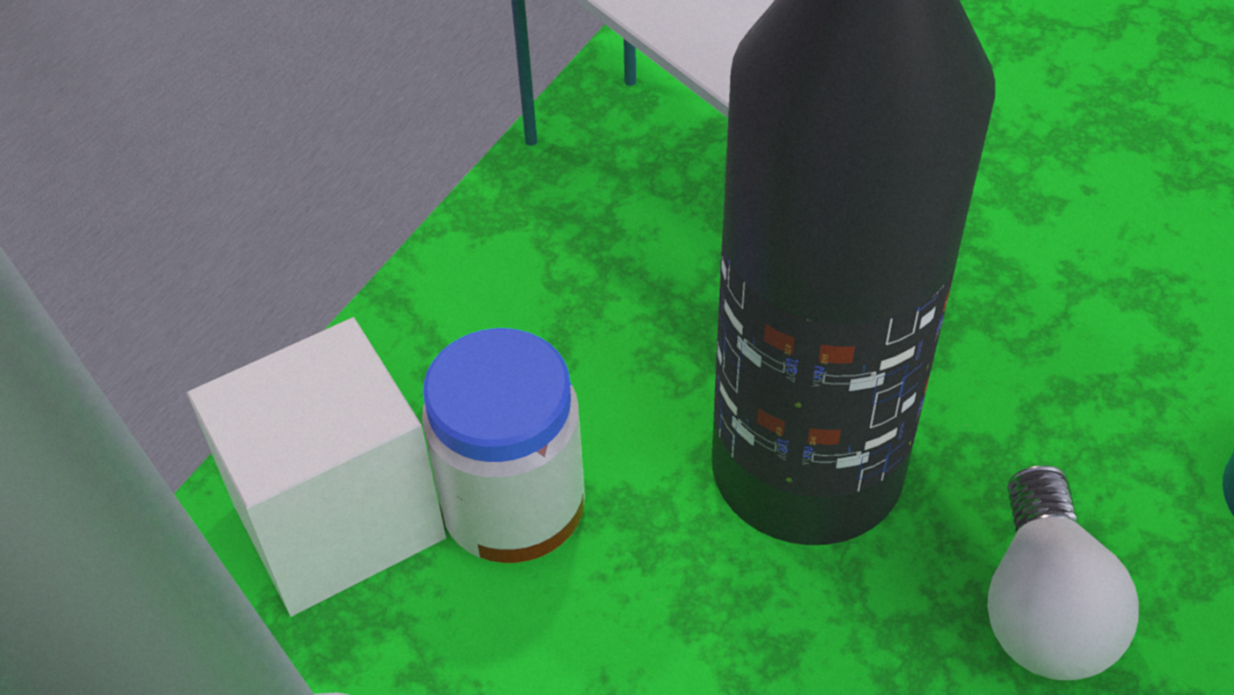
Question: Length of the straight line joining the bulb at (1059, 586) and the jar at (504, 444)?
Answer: The distance is about 22.1cm.

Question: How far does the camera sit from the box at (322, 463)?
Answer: Its depth is about 58.8cm.

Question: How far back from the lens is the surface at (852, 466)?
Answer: Estimated at 61.4cm.

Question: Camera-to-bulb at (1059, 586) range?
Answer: Roughly 58.5cm from the viewpoint.

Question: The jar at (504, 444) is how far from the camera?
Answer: Depth: 58.7cm.

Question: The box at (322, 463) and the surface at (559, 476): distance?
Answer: Approximately 9.6cm.

